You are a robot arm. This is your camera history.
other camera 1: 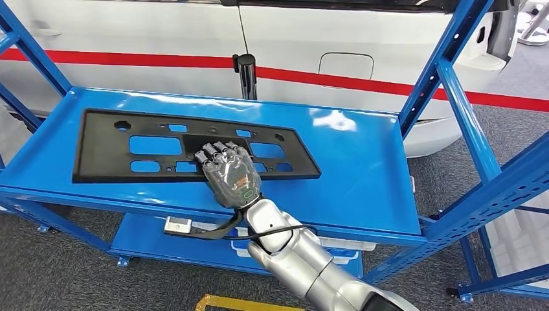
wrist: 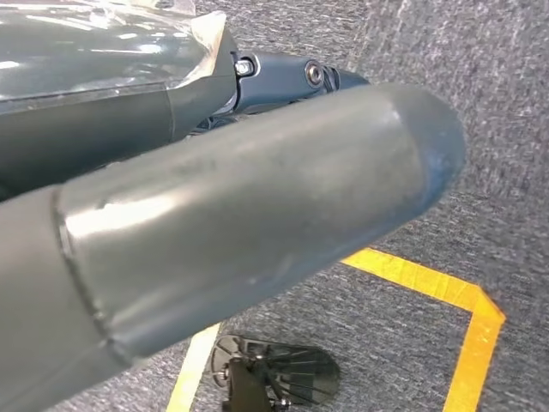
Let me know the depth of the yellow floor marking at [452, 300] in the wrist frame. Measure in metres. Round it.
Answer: About 0.14 meters.
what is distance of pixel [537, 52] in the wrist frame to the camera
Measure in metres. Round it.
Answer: About 0.14 meters.
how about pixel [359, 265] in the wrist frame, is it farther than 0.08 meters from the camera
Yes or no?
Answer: Yes.
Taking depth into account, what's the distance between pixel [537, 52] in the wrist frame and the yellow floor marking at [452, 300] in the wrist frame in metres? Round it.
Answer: About 0.10 meters.
